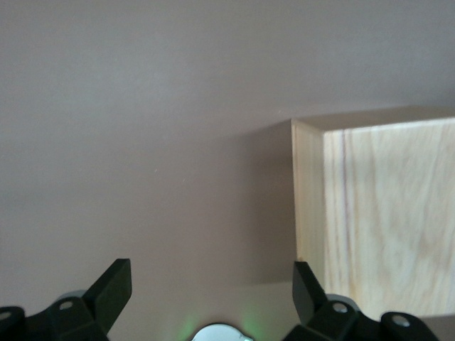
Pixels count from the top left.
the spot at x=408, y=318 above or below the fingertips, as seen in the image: below
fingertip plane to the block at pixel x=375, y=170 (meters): 0.245
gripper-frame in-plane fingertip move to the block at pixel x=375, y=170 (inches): right by 8.8, up by 1.8
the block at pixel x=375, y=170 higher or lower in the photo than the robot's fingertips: higher
